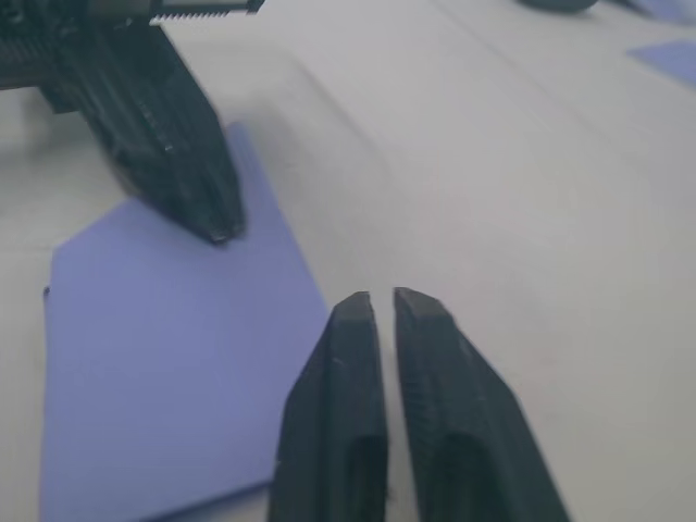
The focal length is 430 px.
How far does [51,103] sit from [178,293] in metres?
0.099

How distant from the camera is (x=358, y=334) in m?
0.075

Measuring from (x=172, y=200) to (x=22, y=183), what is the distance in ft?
0.205

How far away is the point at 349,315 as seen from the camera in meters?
0.080

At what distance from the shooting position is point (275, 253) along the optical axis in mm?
131

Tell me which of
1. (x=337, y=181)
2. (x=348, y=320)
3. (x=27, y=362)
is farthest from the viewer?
(x=337, y=181)

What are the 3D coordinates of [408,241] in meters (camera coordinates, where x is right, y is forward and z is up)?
(0.022, 0.153, 0.006)

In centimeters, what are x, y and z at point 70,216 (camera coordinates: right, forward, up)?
(-9.0, 13.7, 1.4)

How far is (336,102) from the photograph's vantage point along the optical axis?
208 mm

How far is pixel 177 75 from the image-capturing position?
12.9cm

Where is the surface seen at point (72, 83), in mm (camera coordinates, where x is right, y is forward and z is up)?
(-78, 120, 50)

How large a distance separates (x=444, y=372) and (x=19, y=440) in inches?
3.71

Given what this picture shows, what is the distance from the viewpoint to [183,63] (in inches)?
5.20

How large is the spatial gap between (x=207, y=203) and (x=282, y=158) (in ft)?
0.184

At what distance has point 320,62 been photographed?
23.1 cm

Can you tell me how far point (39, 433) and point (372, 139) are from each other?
158 mm

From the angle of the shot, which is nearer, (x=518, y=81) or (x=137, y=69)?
(x=137, y=69)

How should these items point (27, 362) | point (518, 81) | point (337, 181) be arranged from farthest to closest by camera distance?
point (518, 81) > point (337, 181) > point (27, 362)

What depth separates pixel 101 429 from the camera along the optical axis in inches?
3.52

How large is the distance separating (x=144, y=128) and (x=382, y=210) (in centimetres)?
8.5

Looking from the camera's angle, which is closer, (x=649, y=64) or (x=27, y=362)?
(x=27, y=362)

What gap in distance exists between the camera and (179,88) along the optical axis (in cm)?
12.7
